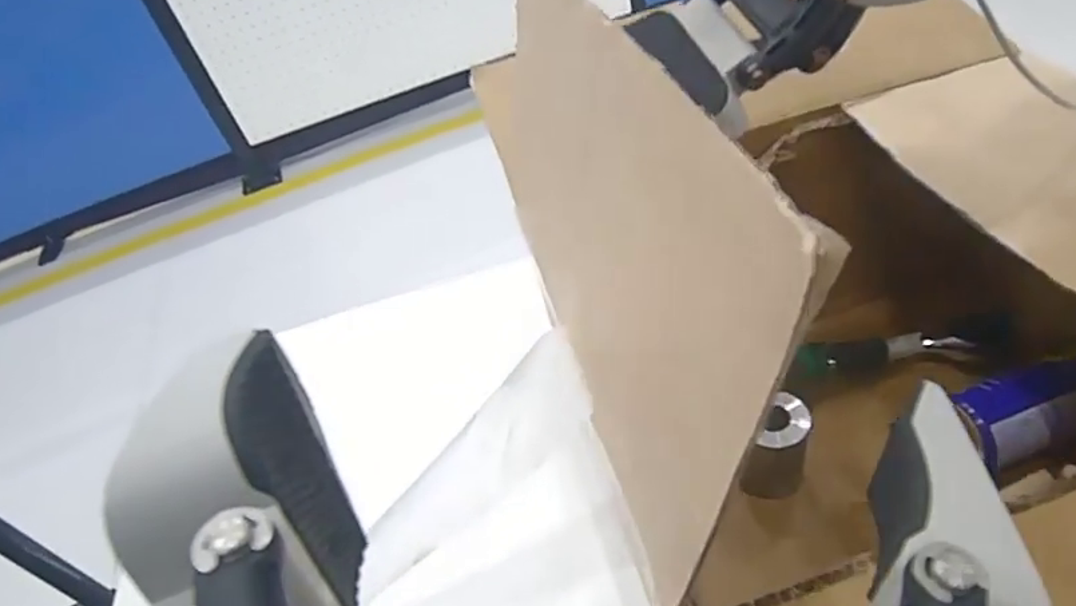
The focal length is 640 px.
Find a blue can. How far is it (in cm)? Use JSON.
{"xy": [1031, 416], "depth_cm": 31.6}
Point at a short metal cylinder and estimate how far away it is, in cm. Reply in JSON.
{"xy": [779, 448], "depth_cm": 32.6}
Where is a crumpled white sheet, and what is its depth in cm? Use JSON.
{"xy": [505, 555], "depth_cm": 37.3}
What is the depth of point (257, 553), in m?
0.076
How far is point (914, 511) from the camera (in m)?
0.101
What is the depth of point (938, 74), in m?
0.349
